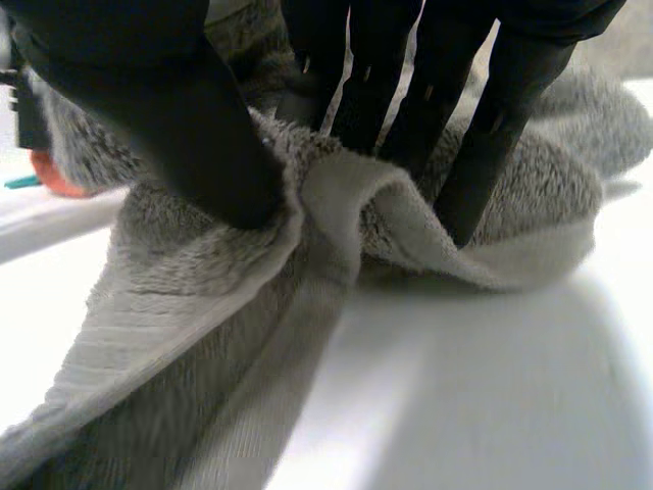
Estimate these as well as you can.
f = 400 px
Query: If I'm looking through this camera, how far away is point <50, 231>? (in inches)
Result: roughly 13.3 inches
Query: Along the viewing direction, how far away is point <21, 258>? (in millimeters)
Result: roughly 309 millimeters
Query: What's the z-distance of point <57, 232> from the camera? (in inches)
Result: roughly 13.2 inches
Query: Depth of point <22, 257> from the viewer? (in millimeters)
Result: roughly 310 millimeters
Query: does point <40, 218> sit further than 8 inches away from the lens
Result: yes
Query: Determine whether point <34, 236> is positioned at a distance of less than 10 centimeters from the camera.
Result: no
